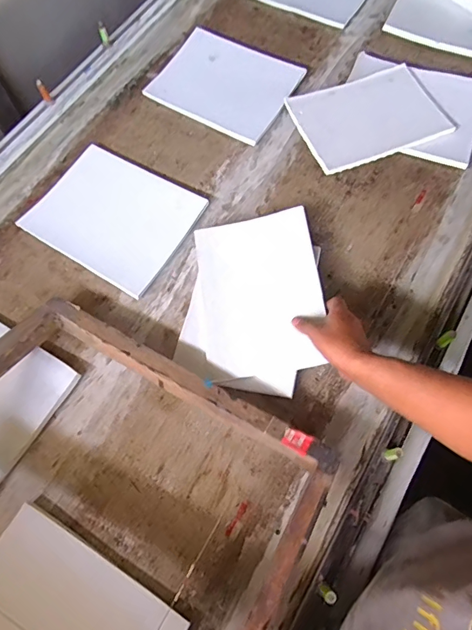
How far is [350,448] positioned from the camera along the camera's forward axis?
0.624 metres

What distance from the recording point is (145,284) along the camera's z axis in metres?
0.721

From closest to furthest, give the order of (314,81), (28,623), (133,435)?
1. (28,623)
2. (133,435)
3. (314,81)

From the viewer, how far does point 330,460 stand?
1.812ft

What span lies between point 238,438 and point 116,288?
31.6cm

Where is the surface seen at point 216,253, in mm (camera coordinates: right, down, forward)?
(-33, -102, 718)

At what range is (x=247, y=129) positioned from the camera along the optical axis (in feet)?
2.730

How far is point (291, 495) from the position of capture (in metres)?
0.605

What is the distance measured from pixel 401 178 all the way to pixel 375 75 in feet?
0.734

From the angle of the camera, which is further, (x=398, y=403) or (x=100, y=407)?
(x=100, y=407)

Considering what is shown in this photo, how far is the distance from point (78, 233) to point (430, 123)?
67.8 centimetres

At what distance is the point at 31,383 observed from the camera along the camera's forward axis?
2.129 feet

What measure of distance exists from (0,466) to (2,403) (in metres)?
0.087

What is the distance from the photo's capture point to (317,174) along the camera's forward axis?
2.579ft

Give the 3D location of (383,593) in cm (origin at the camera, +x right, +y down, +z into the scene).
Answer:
(14.3, 26.9, 41.5)

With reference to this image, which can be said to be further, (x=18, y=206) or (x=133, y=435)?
(x=18, y=206)

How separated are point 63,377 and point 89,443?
107 mm

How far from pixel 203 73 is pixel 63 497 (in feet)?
2.677

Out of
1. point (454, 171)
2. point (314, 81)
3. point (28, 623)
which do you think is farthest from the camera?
point (314, 81)

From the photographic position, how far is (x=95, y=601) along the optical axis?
19.91 inches

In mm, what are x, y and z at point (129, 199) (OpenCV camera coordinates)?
(-193, -209, 779)

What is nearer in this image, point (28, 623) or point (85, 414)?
point (28, 623)

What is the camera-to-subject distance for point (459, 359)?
656 millimetres
